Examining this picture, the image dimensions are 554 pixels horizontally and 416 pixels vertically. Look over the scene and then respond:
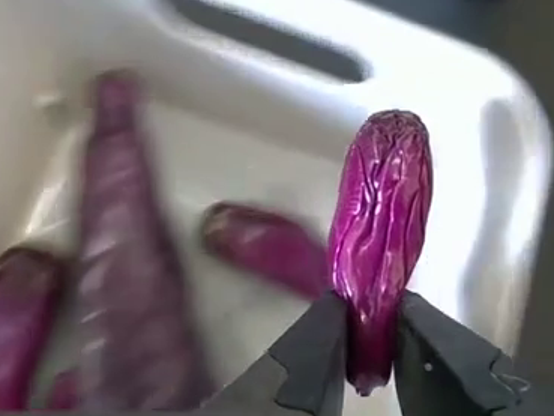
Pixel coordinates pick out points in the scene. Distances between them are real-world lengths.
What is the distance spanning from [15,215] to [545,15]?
22.8 cm

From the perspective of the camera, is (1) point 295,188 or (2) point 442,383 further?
(1) point 295,188

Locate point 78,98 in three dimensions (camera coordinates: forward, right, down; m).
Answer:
(0.184, -0.071, -0.039)

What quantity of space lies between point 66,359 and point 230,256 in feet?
0.205

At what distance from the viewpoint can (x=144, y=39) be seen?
186 mm

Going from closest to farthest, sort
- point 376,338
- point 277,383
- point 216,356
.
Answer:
point 277,383 < point 376,338 < point 216,356

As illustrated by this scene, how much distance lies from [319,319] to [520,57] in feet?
0.567

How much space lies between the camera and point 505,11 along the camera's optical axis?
0.206m

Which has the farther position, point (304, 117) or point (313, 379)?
point (304, 117)

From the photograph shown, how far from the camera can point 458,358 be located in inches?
2.72

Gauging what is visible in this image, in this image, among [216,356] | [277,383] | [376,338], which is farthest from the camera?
[216,356]

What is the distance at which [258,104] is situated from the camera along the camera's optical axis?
18.6cm

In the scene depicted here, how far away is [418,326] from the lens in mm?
83

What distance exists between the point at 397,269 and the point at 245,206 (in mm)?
92

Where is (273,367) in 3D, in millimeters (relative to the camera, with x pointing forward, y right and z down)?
(69, 0, 23)

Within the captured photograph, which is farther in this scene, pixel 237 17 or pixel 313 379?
pixel 237 17

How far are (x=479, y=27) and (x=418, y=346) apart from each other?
0.173m

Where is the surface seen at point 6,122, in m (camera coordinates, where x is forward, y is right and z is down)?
(0.162, -0.084, -0.027)

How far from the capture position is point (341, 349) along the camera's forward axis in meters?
0.083

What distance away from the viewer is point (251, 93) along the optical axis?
7.33 inches

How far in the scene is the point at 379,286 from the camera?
0.091 meters

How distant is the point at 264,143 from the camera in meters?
0.186

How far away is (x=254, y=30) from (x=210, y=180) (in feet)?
0.207
